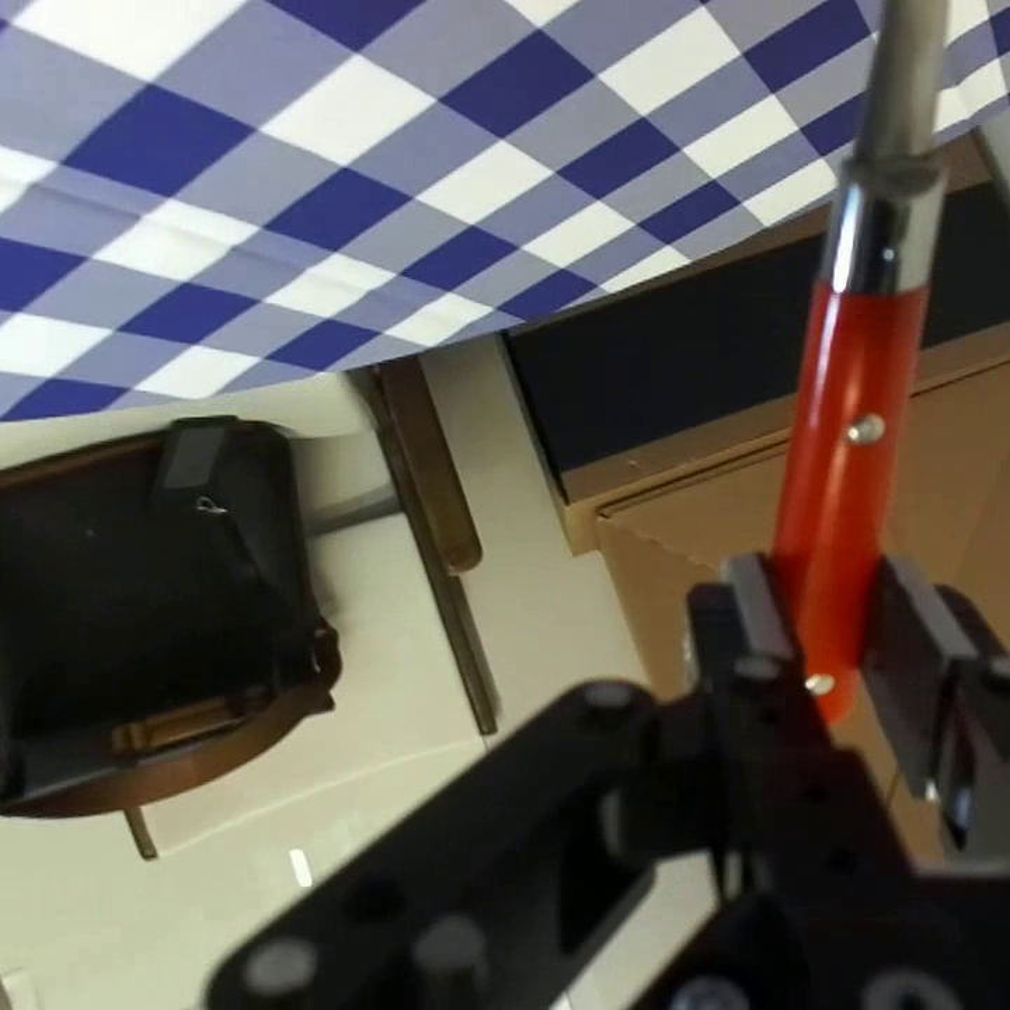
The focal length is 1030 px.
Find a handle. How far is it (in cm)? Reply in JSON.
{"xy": [862, 345], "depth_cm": 13.2}
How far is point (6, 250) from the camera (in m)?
0.350
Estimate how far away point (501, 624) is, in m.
1.341
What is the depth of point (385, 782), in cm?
142.9
